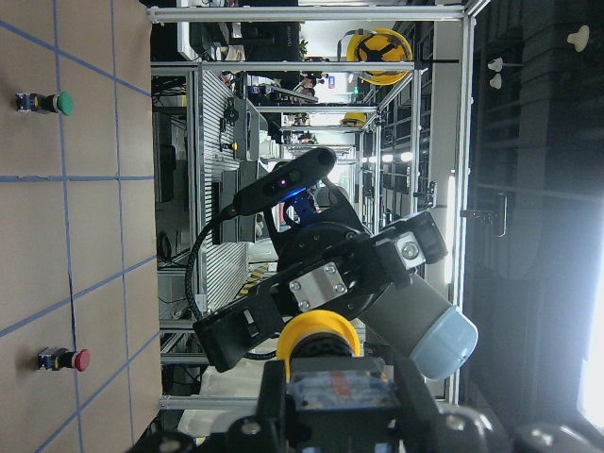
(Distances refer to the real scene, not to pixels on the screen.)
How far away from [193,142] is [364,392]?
6.156 feet

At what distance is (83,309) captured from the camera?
929mm

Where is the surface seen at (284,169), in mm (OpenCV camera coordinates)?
(-15, -45, 331)

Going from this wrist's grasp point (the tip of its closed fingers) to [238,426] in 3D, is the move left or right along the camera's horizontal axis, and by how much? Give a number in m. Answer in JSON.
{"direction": "left", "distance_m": 0.029}

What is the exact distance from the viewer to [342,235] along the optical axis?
0.31 meters

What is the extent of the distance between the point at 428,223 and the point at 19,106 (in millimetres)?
742

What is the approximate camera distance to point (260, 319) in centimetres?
26.0

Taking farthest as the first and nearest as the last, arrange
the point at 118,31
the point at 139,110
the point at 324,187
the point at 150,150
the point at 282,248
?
the point at 150,150
the point at 139,110
the point at 118,31
the point at 324,187
the point at 282,248

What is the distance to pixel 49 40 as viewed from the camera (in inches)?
31.36

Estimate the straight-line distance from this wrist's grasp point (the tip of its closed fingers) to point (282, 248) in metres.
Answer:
0.17

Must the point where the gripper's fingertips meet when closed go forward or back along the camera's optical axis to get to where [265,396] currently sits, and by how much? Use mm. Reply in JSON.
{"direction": "back", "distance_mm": 30}

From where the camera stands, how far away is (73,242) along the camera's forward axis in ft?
2.90

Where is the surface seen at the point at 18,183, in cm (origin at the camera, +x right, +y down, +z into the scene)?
(-47.2, -7.4, 72.0)

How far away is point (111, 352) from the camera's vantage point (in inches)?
41.81

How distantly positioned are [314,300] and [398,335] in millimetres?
197

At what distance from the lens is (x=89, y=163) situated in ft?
3.10

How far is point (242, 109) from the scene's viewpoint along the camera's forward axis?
2535 millimetres

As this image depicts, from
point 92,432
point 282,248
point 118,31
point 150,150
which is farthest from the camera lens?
point 150,150

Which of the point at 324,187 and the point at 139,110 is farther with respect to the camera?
the point at 139,110

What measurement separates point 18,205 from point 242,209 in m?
0.57

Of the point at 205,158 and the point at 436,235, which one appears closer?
the point at 436,235

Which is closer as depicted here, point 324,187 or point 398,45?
point 324,187

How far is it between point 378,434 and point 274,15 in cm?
135.1

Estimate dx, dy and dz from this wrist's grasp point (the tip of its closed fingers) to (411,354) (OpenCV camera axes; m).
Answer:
(0.091, 0.065, 0.263)

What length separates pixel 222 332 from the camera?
0.821 feet

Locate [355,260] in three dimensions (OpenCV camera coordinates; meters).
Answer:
(0.030, 0.019, 0.263)

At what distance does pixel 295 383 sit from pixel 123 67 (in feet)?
3.79
